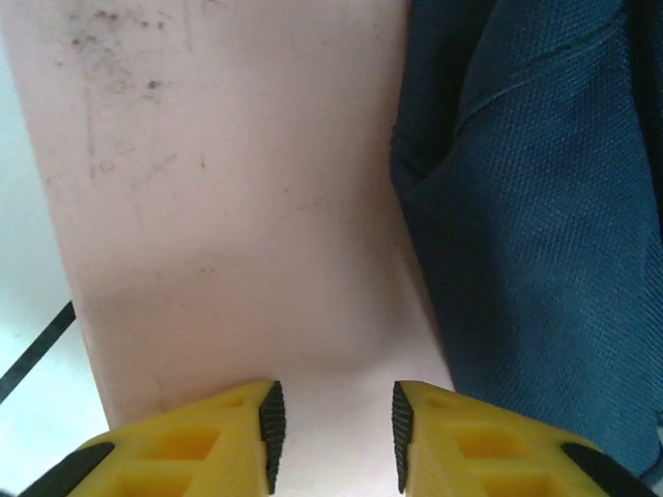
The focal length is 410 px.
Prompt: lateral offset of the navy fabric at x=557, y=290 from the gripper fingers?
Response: Looks like 4.7 cm right.

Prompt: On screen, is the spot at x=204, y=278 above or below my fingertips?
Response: The spot at x=204, y=278 appears above the fingertips in the 2D image.

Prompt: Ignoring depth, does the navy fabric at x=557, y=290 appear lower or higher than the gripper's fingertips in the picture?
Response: The navy fabric at x=557, y=290 is higher in the picture.

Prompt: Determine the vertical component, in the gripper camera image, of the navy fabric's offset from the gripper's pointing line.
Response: You need 2.7 cm up.

